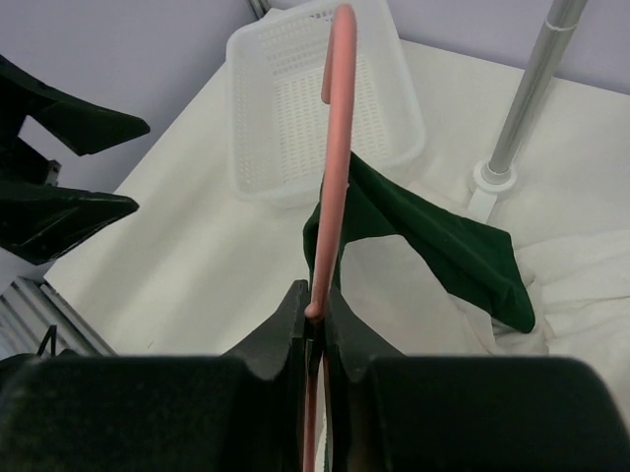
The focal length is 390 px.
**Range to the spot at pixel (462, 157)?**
approx. 55.6 cm

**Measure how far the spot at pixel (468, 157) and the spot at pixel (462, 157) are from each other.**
approx. 0.8 cm

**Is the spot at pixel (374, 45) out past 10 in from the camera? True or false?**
true

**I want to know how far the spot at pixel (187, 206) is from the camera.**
approx. 65.7 cm

